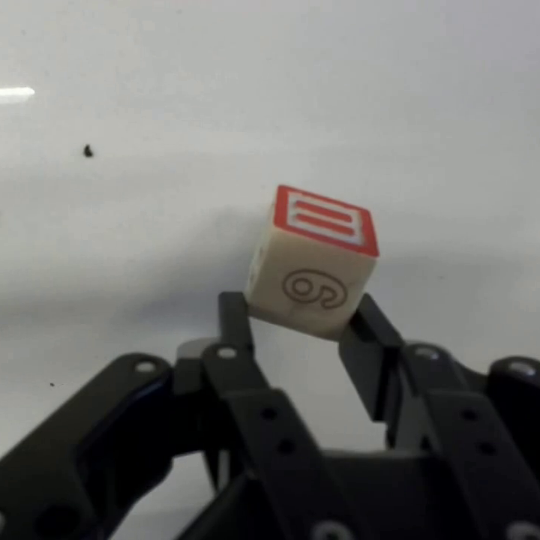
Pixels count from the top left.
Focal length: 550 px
**Question:** Checking: how far is the small wooden block at 313,259 from my camera right now (cm)? Leave out the unit.
**Answer:** 14.3

**Question:** How wide do my fingers need to spread to hold the small wooden block at 313,259 (cm)? Leave out the unit.
**Answer:** 3.0

